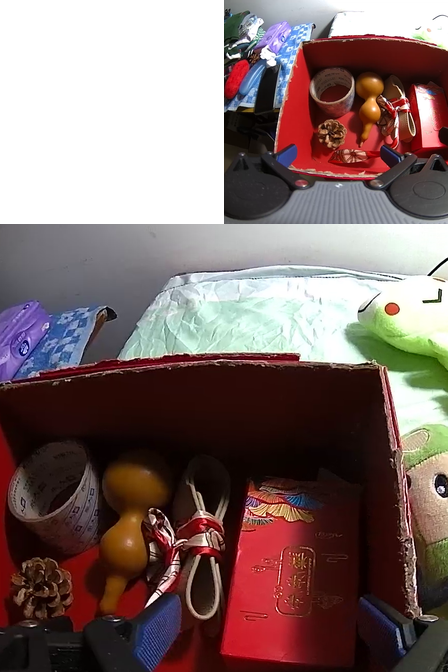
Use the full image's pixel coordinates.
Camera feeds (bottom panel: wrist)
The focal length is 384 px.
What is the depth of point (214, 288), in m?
0.508
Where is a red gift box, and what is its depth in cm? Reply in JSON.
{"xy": [298, 573], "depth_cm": 24.1}
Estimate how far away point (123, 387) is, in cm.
23.9
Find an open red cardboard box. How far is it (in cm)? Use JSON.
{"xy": [195, 398], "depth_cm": 24.8}
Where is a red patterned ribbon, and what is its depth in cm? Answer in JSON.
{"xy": [202, 542], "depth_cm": 25.3}
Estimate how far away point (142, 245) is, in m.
0.515
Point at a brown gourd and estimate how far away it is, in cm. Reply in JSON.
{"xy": [131, 522], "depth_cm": 27.8}
